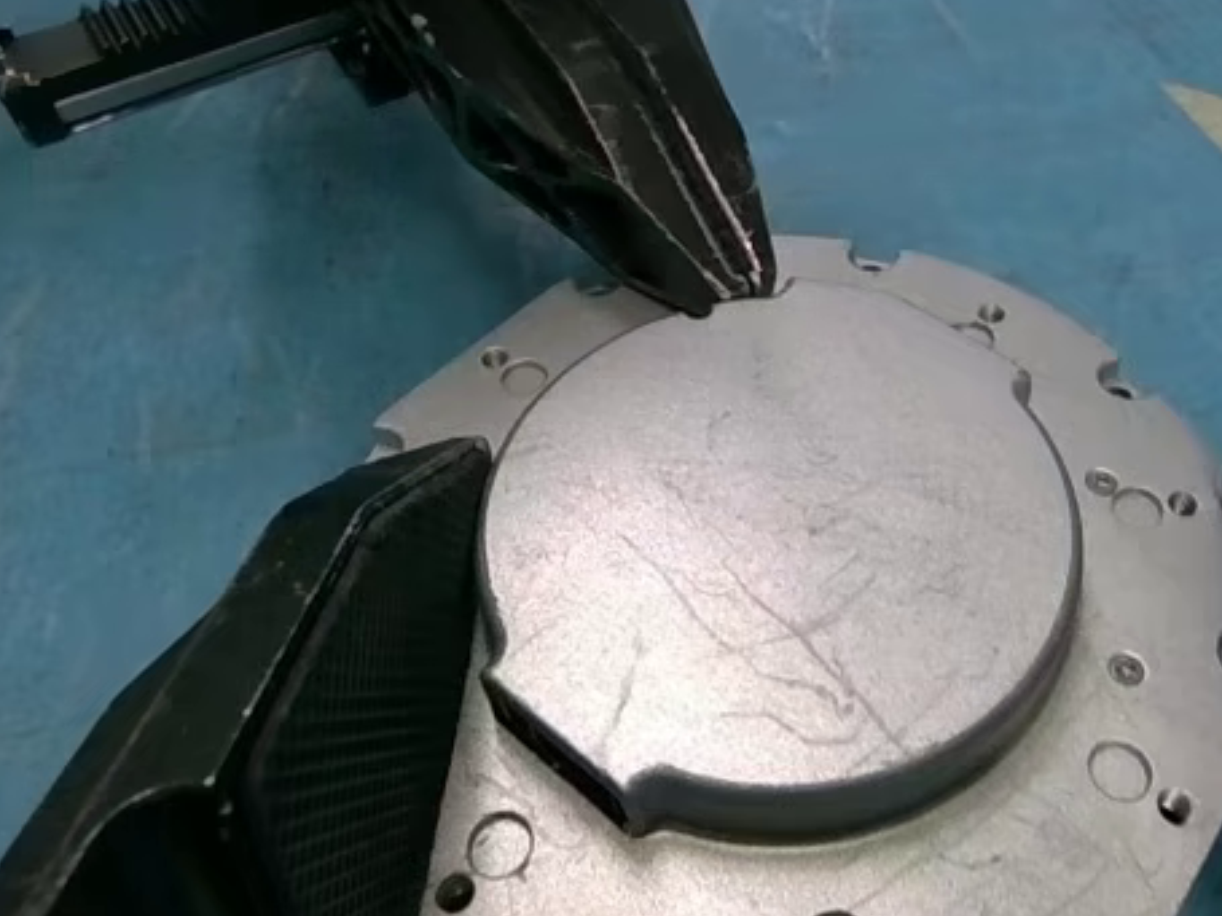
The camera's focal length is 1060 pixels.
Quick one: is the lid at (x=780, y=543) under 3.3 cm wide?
no

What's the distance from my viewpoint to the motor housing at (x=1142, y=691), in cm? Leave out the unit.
8.7

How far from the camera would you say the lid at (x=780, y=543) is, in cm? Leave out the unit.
9.1

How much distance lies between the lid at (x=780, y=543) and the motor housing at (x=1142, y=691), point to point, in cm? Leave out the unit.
3.2

